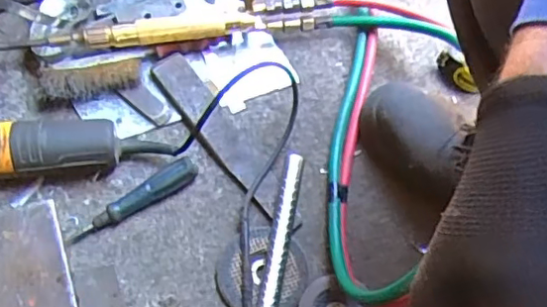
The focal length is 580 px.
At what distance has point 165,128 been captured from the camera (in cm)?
66.2

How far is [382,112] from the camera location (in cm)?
62.7

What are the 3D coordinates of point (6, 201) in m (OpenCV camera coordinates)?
(-0.286, 0.052, 0.615)

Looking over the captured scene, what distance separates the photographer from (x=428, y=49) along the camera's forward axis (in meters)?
0.739

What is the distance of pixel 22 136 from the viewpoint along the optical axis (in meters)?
0.587

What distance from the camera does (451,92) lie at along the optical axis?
2.389ft

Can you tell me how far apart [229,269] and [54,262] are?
0.263 m

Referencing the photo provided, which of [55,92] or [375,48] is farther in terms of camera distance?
[375,48]

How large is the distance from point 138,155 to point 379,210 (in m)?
0.276

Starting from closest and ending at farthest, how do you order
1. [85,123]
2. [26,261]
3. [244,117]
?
[26,261]
[85,123]
[244,117]

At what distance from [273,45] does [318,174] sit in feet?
0.598

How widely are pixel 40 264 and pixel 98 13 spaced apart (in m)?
0.436

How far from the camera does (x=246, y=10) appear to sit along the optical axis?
679 millimetres

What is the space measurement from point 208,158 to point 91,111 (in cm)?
14.6

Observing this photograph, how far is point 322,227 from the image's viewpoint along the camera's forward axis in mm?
637

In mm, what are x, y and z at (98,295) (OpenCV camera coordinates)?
(-176, 143, 574)

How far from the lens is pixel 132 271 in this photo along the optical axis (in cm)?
59.9

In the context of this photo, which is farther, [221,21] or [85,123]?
[221,21]

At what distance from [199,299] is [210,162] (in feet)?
0.502

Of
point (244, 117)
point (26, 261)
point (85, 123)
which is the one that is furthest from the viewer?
point (244, 117)

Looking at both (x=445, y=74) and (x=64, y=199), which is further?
(x=445, y=74)

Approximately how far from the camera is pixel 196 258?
1.998 ft

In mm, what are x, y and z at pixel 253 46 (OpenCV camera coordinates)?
(-25, -135, 730)
